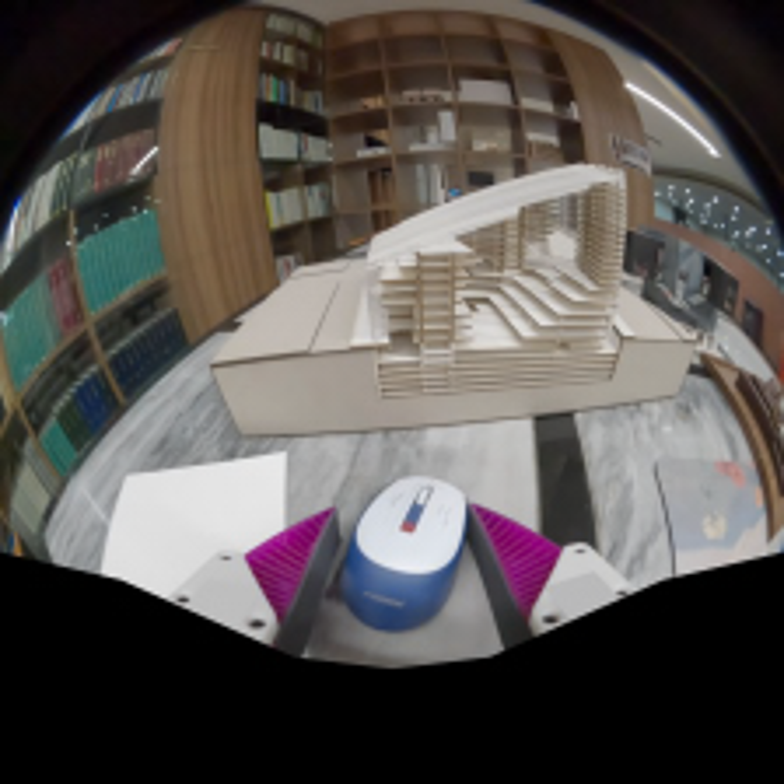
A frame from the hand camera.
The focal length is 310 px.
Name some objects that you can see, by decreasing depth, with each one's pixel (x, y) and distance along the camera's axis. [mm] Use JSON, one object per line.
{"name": "wooden bookshelf", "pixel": [309, 236], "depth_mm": 2055}
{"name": "white architectural model", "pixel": [498, 302], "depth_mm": 287}
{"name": "white paper sheet", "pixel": [166, 526], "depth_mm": 190}

